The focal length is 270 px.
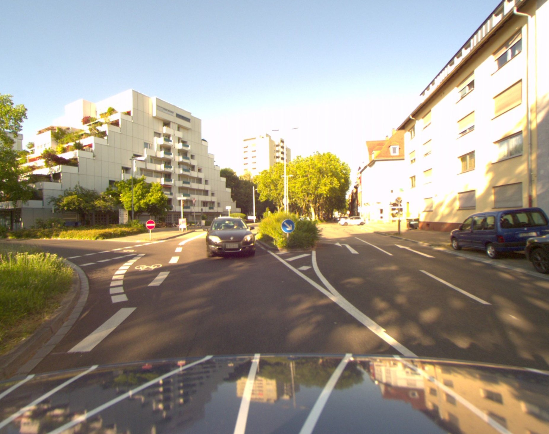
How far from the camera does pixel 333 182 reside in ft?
185

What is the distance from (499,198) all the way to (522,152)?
295 cm

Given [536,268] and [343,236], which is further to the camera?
[343,236]

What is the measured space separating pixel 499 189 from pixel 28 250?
24721 mm

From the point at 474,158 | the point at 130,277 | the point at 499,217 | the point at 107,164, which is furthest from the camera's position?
the point at 107,164

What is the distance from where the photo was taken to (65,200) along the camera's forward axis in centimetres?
3321

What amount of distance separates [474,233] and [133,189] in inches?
1681

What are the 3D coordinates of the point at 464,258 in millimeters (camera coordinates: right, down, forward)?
(7632, 1688, 11526)

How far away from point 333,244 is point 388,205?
1507 inches

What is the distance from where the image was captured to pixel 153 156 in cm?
5355

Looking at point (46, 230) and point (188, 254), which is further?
point (46, 230)

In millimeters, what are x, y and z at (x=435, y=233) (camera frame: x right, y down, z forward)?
(13763, 1408, 24390)

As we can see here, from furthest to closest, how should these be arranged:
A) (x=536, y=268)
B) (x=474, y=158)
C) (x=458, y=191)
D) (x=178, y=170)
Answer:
(x=178, y=170), (x=458, y=191), (x=474, y=158), (x=536, y=268)

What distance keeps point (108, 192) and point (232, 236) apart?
42565 millimetres

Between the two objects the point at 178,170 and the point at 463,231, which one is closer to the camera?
the point at 463,231

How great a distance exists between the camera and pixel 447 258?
11234mm

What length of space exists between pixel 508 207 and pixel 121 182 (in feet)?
159

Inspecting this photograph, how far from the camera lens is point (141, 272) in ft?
25.8

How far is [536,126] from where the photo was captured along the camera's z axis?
14.4 metres

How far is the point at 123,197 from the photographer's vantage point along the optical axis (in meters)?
40.3

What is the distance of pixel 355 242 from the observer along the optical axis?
56.7ft

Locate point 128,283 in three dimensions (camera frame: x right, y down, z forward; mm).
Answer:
(-3768, 1694, 6687)

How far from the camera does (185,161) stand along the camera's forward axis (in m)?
59.0
